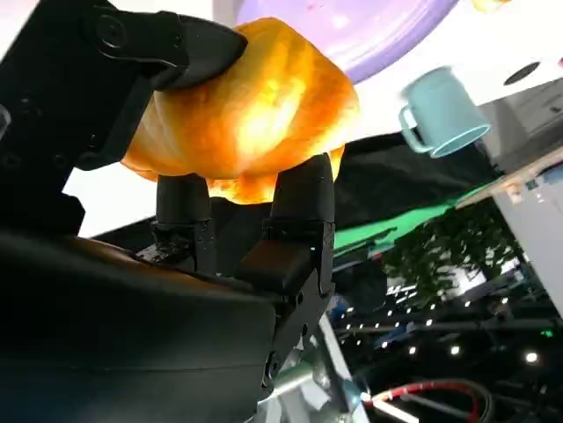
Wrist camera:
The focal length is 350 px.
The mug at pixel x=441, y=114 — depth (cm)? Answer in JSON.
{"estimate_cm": 42.7}

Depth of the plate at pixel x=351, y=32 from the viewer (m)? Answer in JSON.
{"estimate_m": 0.294}

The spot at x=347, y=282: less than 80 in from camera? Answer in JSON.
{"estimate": false}

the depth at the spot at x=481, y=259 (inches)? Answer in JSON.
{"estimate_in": 153.7}

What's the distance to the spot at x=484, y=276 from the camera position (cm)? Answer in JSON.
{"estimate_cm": 400.8}

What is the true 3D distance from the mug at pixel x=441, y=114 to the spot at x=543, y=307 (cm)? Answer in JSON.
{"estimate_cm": 544.3}

